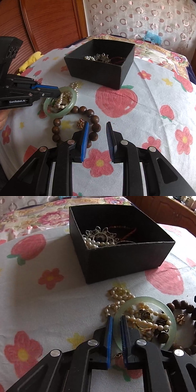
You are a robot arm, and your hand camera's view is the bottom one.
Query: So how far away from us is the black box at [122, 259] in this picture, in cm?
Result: 13.1 cm
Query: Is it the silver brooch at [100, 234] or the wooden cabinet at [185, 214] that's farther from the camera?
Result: The wooden cabinet
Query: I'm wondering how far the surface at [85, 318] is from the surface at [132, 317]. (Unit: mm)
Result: 51 mm
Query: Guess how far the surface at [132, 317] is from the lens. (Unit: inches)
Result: 4.9 in
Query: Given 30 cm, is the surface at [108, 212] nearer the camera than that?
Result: Yes
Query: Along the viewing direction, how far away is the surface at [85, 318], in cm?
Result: 13.1 cm
